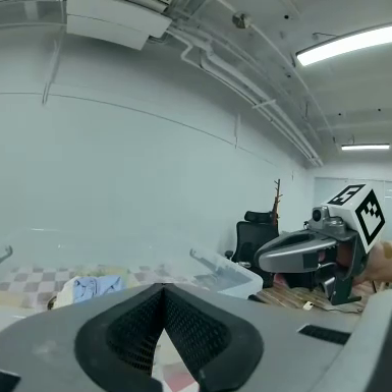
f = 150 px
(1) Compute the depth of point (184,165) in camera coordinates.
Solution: Maybe 1.91 meters.
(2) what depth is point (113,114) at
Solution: 1.36 meters or so.
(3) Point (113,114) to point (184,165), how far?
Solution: About 1.00 meters apart.
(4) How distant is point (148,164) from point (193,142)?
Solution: About 0.71 meters, straight-line.
